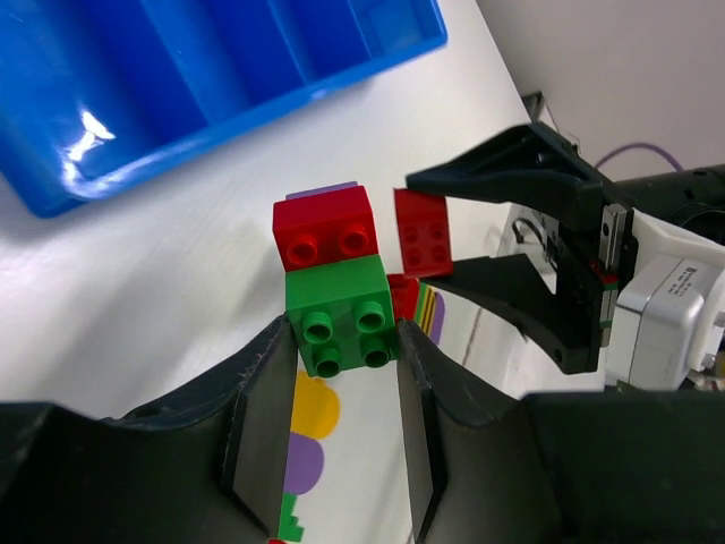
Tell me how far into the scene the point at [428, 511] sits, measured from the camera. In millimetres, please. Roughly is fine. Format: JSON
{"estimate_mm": 76}

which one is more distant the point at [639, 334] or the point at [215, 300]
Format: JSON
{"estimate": "point at [215, 300]"}

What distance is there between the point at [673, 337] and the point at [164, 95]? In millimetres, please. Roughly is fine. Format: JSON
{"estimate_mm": 271}

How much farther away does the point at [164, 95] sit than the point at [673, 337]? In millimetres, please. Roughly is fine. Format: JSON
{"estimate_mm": 101}

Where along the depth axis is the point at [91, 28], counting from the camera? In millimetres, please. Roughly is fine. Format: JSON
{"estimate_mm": 254}

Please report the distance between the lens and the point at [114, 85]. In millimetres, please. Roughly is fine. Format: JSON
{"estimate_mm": 263}

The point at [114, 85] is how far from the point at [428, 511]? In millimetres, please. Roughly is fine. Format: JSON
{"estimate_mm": 291}

